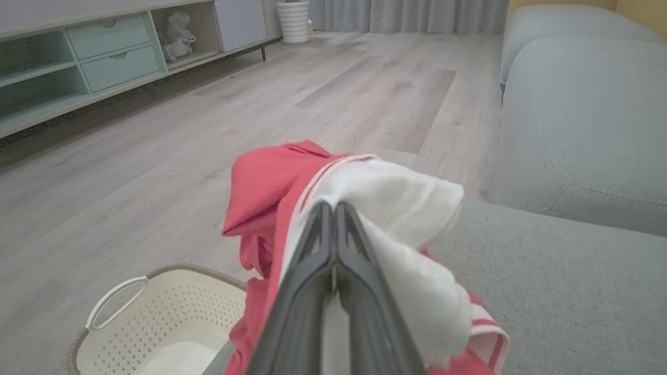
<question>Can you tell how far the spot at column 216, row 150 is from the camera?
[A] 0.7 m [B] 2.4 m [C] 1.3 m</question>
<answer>[C]</answer>
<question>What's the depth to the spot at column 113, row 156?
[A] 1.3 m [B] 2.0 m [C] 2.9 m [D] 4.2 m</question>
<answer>[A]</answer>
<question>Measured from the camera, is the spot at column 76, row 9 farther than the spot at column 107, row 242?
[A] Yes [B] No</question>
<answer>[A]</answer>
